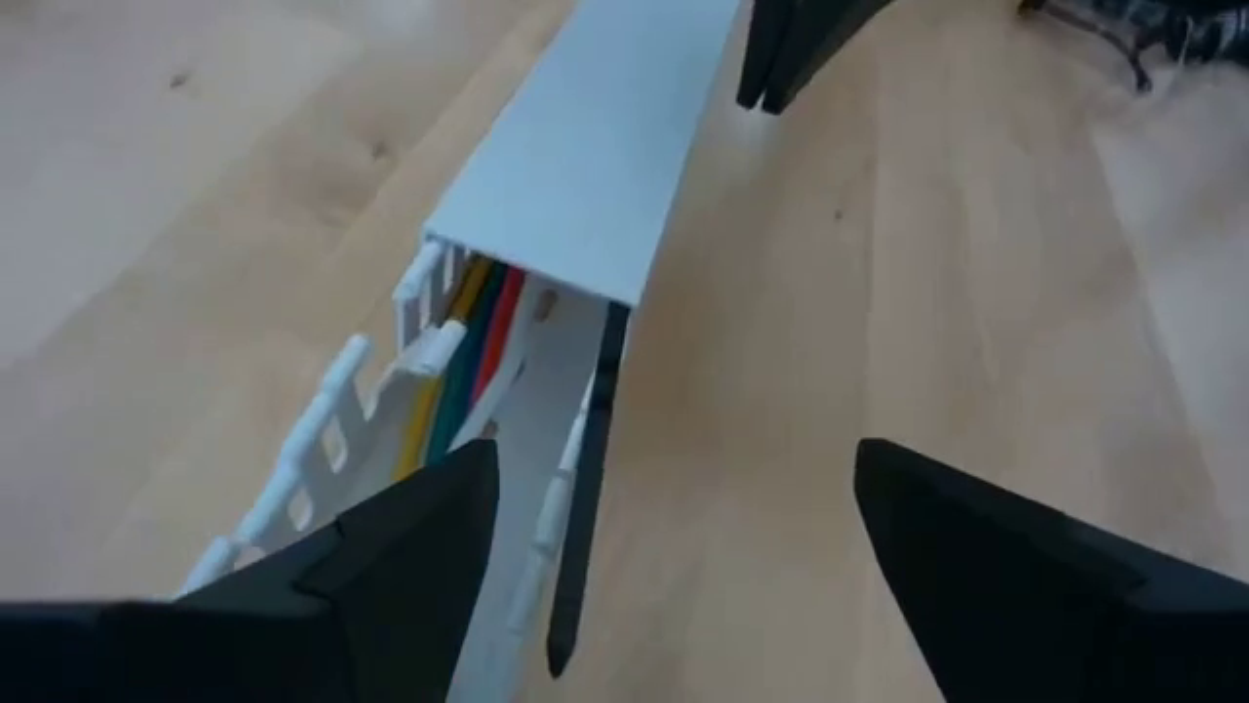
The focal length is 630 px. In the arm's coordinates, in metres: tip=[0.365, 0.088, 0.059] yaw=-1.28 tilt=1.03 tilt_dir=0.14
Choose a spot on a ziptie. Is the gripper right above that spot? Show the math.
Ziptie: pixel (584, 487)
Going straight down, the gripper lands at: (618, 575)
Gap right in the picture ≈ -0.017 m
Gap up in the picture ≈ 0.000 m
Picture right, in the arm's axes = (cos(yaw), sin(yaw)) = (cos(-1.28), sin(-1.28)) = (0.287, -0.958)
Picture up, in the arm's axes = (-sin(yaw), cos(yaw)) = (0.958, 0.287)
Move = gap right × picture right + gap up × picture up = -0.017 × (0.287, -0.958) + 0.000 × (0.958, 0.287) = (-0.005, 0.016) m
Goal = tip + move = (0.365, 0.088) + (-0.005, 0.016) = (0.360, 0.104) m
Length of the move = √((-0.005)² + 0.016²) = 0.017 m
Lined up (within 0.02 m)? 0.017 < 0.02, so yes
